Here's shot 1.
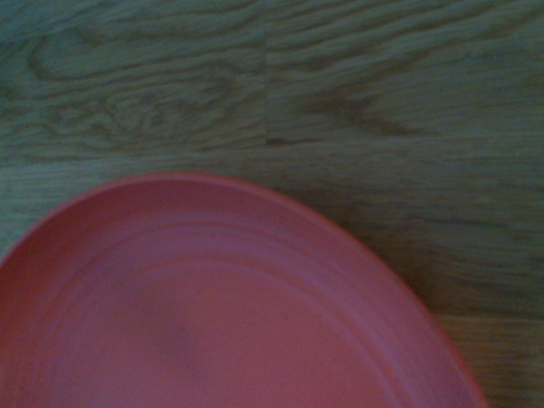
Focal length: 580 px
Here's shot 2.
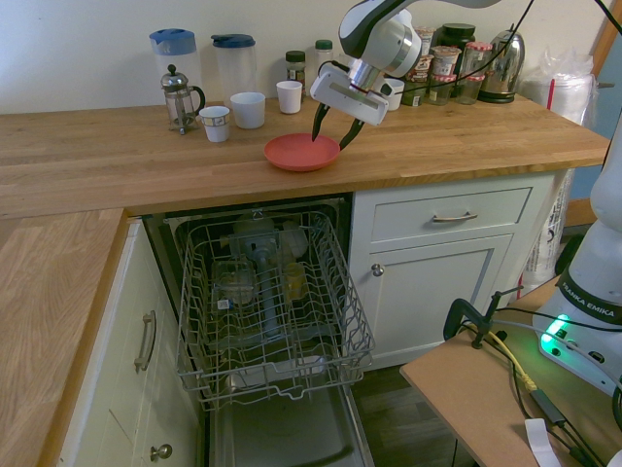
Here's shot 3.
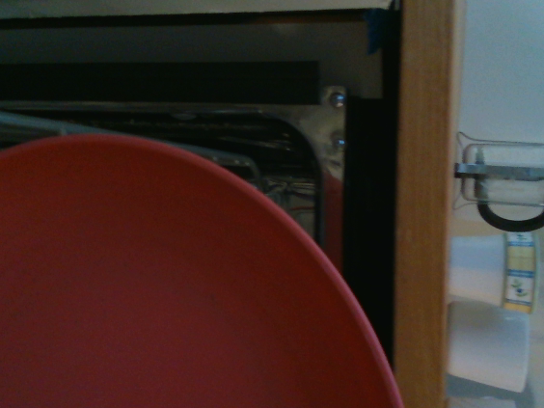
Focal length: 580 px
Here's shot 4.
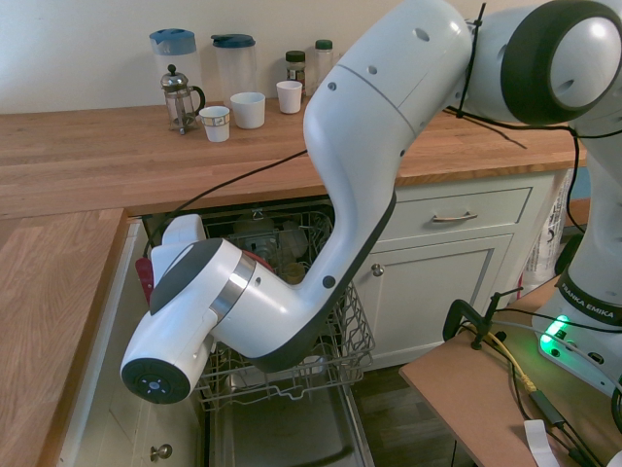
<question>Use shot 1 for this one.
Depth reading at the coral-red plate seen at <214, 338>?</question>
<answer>18.6cm or so.</answer>
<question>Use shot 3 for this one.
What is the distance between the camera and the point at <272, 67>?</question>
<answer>I'd say 35.8cm.</answer>
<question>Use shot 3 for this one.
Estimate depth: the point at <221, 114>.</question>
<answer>About 37.1cm.</answer>
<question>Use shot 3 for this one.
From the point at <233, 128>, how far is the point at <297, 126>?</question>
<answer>It's about 4.2cm.</answer>
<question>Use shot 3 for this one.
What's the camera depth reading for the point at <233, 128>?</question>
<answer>The depth is 37.3cm.</answer>
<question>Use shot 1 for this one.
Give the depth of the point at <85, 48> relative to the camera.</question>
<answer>Close to 21.8cm.</answer>
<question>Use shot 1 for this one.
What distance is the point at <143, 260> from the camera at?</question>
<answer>19.3cm, roughly.</answer>
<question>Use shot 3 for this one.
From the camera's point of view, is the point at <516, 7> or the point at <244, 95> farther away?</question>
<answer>The point at <516, 7> lies farther out.</answer>
